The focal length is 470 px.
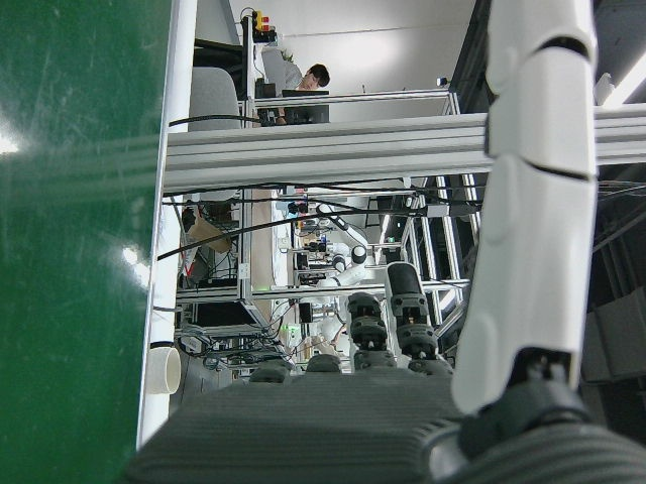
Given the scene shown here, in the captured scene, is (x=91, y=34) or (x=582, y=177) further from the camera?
(x=91, y=34)

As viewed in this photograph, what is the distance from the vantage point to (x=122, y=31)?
306 mm

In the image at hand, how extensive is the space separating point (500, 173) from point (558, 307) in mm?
23

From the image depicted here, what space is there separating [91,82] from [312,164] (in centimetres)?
25.2

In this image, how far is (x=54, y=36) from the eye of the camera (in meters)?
0.22

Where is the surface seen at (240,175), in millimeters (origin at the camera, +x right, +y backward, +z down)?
(-86, -483, -72)

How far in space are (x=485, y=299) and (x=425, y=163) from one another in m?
0.43

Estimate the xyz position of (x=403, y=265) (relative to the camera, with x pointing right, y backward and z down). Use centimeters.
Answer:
(4.3, -25.3, 1.1)

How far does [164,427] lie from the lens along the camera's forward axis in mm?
81

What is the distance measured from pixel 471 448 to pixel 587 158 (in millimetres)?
47

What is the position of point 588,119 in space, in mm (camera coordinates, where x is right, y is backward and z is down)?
(41, -72, -19)

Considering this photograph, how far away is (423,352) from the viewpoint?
0.21m

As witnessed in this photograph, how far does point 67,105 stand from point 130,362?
0.15 metres

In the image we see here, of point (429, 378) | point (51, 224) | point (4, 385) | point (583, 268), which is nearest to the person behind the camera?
point (583, 268)

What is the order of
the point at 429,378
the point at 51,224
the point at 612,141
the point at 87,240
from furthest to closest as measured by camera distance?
the point at 612,141, the point at 87,240, the point at 51,224, the point at 429,378

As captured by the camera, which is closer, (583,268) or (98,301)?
(583,268)

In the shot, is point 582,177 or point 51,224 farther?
point 51,224

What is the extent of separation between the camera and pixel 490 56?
8.5 cm

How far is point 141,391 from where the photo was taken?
0.978 feet

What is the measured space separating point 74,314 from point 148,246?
107 mm

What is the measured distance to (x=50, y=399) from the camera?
0.20 meters

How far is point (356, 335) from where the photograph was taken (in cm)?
21.3

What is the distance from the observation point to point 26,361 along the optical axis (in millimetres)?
189
